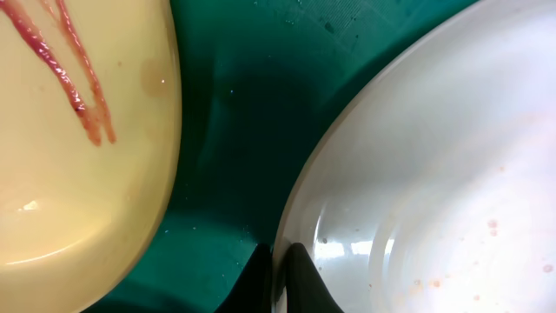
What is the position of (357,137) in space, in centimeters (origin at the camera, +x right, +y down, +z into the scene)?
(2.4, -0.6, 8.8)

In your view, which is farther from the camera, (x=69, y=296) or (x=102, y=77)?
(x=69, y=296)

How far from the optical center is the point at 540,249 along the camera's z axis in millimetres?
99

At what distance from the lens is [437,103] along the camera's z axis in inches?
3.29

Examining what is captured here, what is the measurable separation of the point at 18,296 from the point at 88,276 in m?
0.028

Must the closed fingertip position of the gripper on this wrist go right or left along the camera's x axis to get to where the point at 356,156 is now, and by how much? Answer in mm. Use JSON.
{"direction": "right", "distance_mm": 25}

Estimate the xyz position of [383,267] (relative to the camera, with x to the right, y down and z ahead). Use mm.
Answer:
(38, 40, 102)

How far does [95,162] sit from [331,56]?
0.268 ft

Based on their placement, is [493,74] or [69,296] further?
[69,296]

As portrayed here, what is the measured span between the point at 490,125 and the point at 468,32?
2.9 centimetres

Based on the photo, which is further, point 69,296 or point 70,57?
point 69,296

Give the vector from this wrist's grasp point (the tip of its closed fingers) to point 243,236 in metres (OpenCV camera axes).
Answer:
(-0.012, -0.005, 0.008)

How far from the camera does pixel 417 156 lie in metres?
0.089

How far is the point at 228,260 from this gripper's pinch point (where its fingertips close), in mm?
22

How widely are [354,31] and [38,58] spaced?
0.295 ft

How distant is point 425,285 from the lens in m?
0.104

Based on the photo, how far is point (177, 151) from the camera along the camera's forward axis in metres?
0.092

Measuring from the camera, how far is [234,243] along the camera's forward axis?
0.342 ft

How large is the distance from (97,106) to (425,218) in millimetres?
111

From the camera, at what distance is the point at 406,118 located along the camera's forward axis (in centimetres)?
8.5

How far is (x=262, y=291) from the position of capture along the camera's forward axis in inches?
2.50

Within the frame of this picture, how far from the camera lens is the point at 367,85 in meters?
0.085

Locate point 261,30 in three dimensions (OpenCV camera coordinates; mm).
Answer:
(-5, -37, 82)

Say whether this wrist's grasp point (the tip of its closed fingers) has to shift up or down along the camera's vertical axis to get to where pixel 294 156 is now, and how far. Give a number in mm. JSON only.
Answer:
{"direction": "up", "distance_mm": 34}
